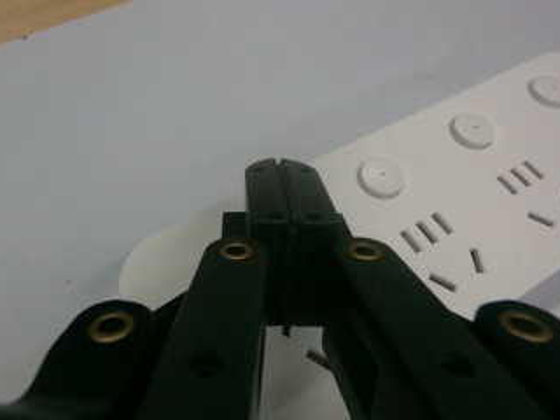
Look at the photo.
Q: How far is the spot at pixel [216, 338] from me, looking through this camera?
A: About 5.5 cm
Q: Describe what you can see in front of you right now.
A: My dark gripper, with its fingers closed together, is in front of a white power strip with slotted sockets and round buttons. The strip lies on a pale, bluish-grey surface. A bit of light brown, wood-like material shows in the top left corner.
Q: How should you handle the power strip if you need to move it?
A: Grip it gently by its outer edges, keeping your fingertips out of the socket slots and off the buttons.
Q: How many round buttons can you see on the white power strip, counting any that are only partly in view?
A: Three
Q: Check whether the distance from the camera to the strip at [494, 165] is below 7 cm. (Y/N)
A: N
